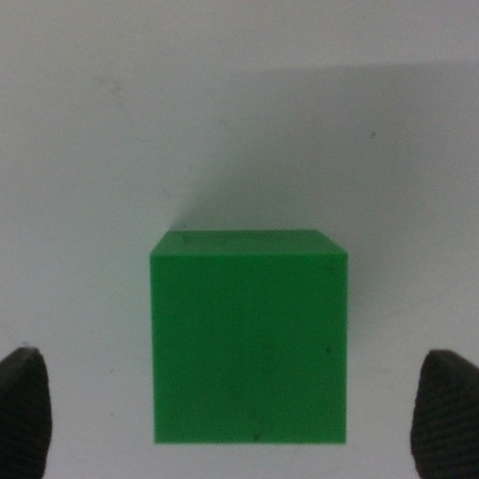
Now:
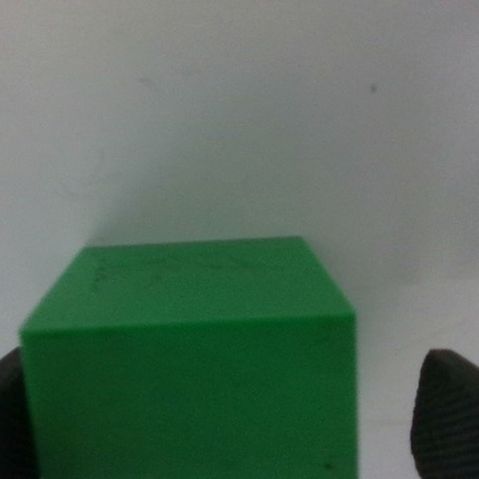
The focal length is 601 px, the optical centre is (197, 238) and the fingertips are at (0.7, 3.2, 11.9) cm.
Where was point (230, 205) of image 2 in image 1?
[271, 207]
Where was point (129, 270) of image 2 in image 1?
[205, 238]
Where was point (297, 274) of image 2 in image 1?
[313, 240]
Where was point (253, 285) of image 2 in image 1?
[287, 248]
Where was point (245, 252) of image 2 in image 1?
[280, 236]
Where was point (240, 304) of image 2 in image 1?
[281, 253]
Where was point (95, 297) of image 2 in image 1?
[188, 246]
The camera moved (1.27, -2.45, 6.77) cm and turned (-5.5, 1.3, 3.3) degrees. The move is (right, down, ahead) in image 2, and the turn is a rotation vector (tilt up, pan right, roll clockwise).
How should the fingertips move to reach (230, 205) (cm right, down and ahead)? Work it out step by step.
Same point in image 1: (271, 207)
Lens distortion: small
Without the rotation = (271, 207) rotated by (5.5, -1.3, -3.3) degrees = (254, 145)
Shift in y = 145 - 205 = -60 px
Pixels from centre = 145 - 238 = -93 px
Depth = (focal length · move down - pixels from centre · move ahead) / shift = (601 · (-2.45) - (-93) · 6.77) / (-60) = (-1472.45 - (-629.61)) / (-60) = -842.84 / (-60) = 14.0 cm
Right of the camera = (x - centre x) · depth / focal length = (230 - 197) · 14.0 / 601 = 0.8 cm
Down from the camera = (y - centre y) · depth / focal length = (205 - 238) · 14.0 / 601 = -0.8 cm
From the fingertips = (right, down, depth) - fingertips = (0.8, -0.8, 14.0) - (0.7, 3.2, 11.9) = (0.1, -4.0, 2.1) cm
Between the fingers? no
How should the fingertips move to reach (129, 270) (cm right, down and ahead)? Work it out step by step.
Same point in image 1: (205, 238)
Lens distortion: small
Without the rotation = (205, 238) rotated by (5.5, -1.3, -3.3) degrees = (190, 180)
Shift in y = 180 - 270 = -90 px
Pixels from centre = 180 - 238 = -58 px
Depth = (focal length · move down - pixels from centre · move ahead) / shift = (601 · (-2.45) - (-58) · 6.77) / (-90) = (-1472.45 - (-392.66)) / (-90) = -1079.79 / (-90) = 12.0 cm
Right of the camera = (x - centre x) · depth / focal length = (129 - 197) · 12.0 / 601 = -1.4 cm
Down from the camera = (y - centre y) · depth / focal length = (270 - 238) · 12.0 / 601 = 0.6 cm
From the fingertips = (right, down, depth) - fingertips = (-1.4, 0.6, 12.0) - (0.7, 3.2, 11.9) = (-2.1, -2.6, 0.1) cm
Between the fingers? no
